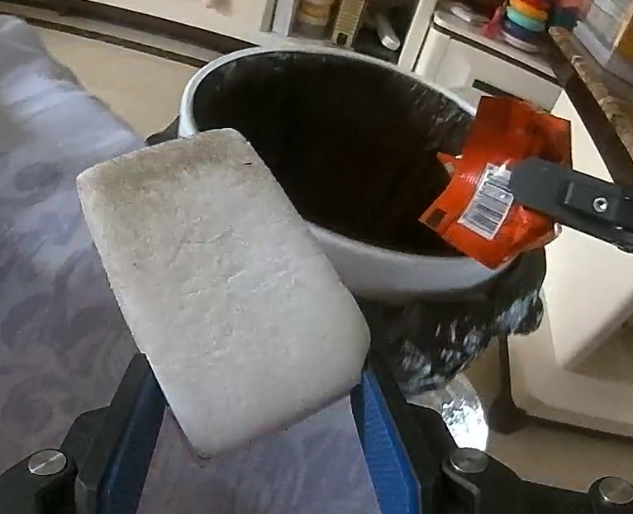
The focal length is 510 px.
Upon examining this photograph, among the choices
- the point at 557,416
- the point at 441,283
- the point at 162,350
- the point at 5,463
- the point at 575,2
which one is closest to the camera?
the point at 162,350

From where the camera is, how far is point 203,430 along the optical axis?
9.6 cm

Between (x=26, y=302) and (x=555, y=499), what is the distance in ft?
0.660

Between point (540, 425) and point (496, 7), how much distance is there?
1.000 m

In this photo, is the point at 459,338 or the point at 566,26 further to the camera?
the point at 566,26

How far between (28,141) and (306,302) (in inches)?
8.58

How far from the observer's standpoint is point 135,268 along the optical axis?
0.106 m

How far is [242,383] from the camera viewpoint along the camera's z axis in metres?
0.101

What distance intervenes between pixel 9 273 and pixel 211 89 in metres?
0.153

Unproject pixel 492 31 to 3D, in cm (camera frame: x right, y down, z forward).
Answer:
(46.1, -56.4, 119.6)

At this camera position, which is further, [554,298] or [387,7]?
[387,7]

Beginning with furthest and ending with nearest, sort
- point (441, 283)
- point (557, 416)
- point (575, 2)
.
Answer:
point (575, 2), point (557, 416), point (441, 283)

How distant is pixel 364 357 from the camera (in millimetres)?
112

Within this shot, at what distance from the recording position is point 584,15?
94.3 cm

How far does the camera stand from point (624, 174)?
2.135ft

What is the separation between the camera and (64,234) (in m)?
0.223

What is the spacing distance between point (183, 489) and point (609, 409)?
2.902 ft

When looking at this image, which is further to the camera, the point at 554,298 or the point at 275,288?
the point at 554,298

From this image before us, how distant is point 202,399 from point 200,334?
0.013 m

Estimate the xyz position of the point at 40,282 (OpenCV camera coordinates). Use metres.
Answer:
(-0.118, 0.012, 0.202)

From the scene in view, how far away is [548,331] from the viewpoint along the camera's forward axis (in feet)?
2.890

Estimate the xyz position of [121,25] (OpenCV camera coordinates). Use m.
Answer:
(-0.584, -0.709, 1.403)

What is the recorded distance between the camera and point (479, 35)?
3.922 feet
